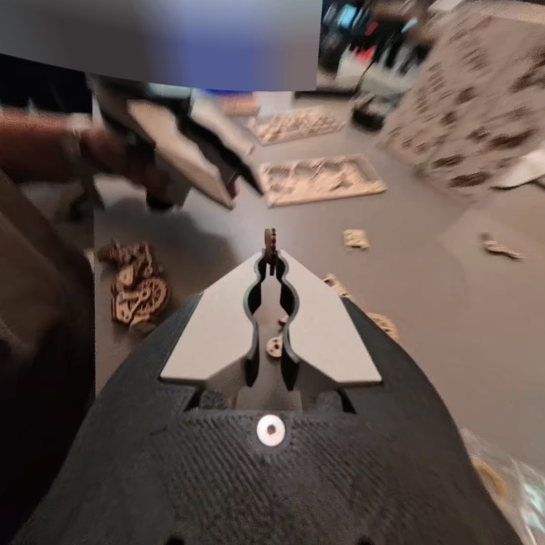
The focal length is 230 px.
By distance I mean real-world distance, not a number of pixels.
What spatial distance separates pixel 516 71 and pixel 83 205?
186.6 centimetres

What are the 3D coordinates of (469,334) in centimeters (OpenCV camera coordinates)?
(17.1, 5.4, 19.9)

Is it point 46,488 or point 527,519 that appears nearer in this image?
point 527,519

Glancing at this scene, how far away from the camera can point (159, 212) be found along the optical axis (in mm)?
289

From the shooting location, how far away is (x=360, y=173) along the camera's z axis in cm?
34.8

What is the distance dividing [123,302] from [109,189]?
20.7 cm

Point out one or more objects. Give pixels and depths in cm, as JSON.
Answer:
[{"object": "small round wooden gear", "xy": [270, 242], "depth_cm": 14.1}, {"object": "grey bench", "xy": [413, 295], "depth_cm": 22.2}]

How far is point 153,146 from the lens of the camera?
15.5 centimetres

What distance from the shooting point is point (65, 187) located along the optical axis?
154.1 cm

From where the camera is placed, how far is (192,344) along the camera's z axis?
0.074 m

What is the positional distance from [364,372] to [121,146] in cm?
25.8

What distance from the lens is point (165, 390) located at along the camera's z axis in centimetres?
6.2

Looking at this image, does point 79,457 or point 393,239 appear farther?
point 393,239

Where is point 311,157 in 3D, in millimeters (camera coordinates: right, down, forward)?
(64, -187, 373)

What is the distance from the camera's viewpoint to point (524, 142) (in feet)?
0.838

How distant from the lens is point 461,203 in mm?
308

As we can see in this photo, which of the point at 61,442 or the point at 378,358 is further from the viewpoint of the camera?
the point at 61,442

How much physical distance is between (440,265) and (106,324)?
33.3cm
